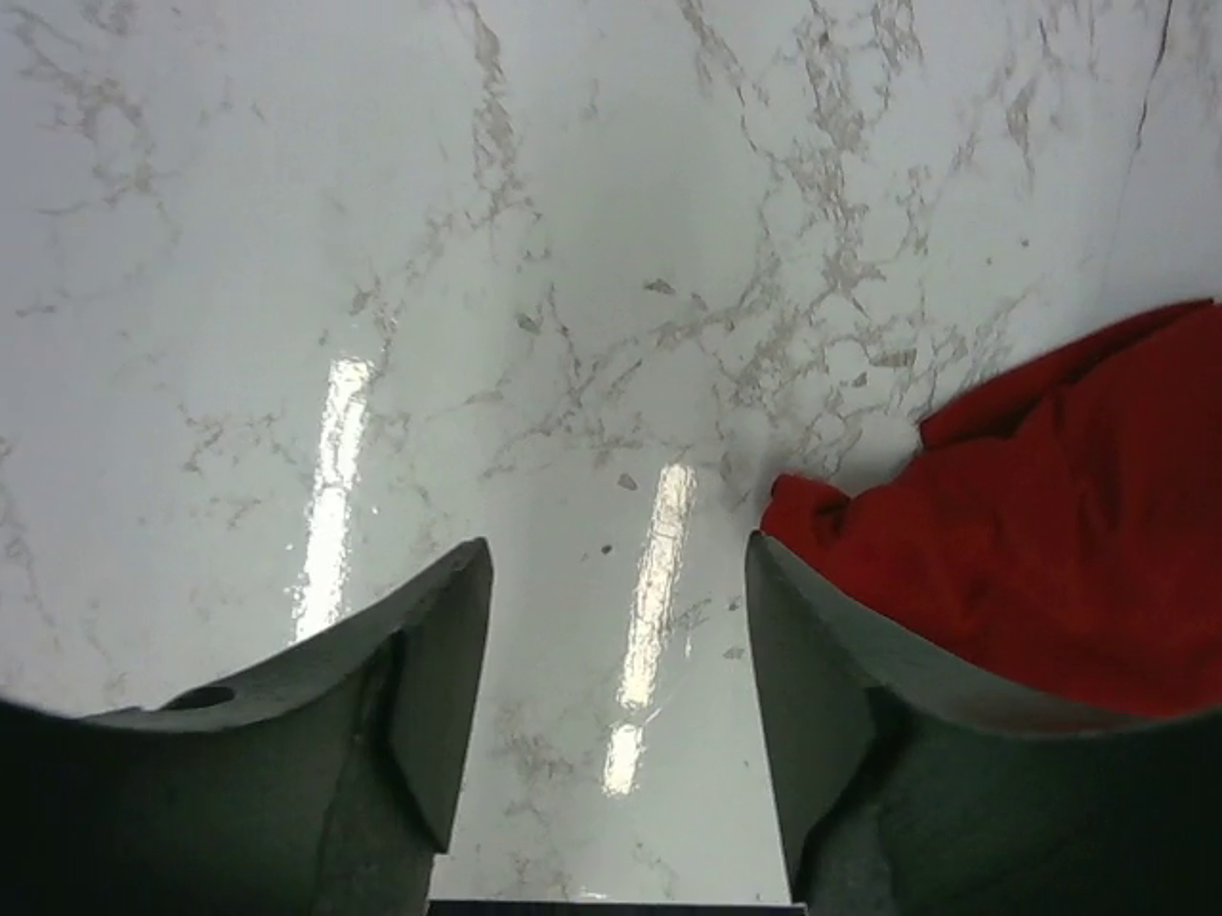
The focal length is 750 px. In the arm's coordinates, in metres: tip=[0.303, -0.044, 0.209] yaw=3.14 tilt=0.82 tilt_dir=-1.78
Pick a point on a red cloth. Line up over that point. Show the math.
Red cloth: at (1045, 542)
Spot straight below the gripper: (528, 466)
Gap right in the picture ≈ 0.243 m
Gap up in the picture ≈ -0.040 m
Picture right, in the arm's axes = (cos(yaw), sin(yaw)) = (cos(3.14), sin(3.14)) = (-1.000, 0.002)
Picture up, in the arm's axes = (-sin(yaw), cos(yaw)) = (-0.002, -1.000)
Move = gap right × picture right + gap up × picture up = 0.243 × (-1.000, 0.002) + (-0.040) × (-0.002, -1.000) = (-0.243, 0.040) m
Goal = tip + move = (0.303, -0.044) + (-0.243, 0.040) = (0.060, -0.004) m
Length of the move = √((-0.243)² + 0.040²) = 0.246 m
Already lined up (within 0.02 m)? 0.246 ≥ 0.02, so no
